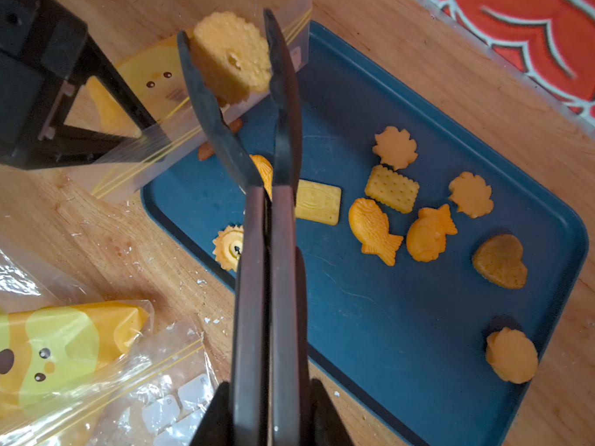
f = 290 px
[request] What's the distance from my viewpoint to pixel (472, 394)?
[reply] 276 mm
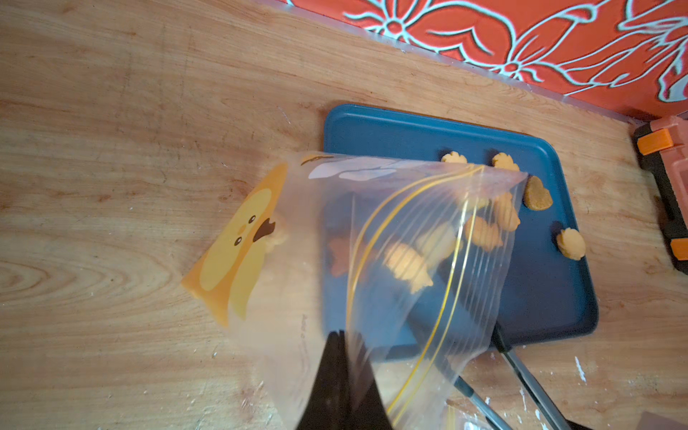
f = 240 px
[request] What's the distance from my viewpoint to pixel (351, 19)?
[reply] 366 mm
